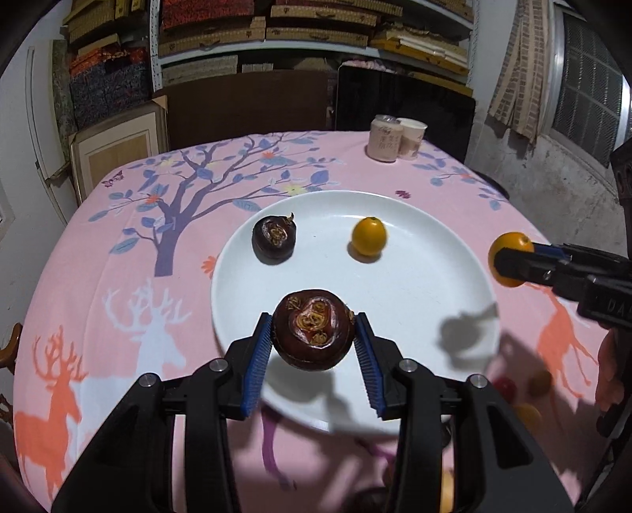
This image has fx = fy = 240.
Of the spot at [197, 296] and the spot at [380, 341], the more remote from the camera is the spot at [197, 296].
Between the spot at [243, 462] and the spot at [177, 77], the greater distance from the camera belongs to the spot at [177, 77].
In the comparison between the spot at [160, 173] and the spot at [512, 170], the closer to the camera is the spot at [160, 173].
The depth at the spot at [421, 154] is 20.2 inches.
